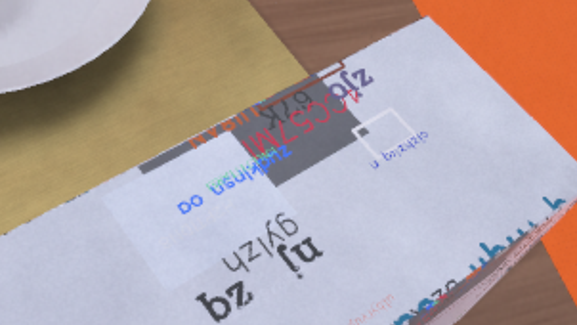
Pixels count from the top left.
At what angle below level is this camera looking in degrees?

56

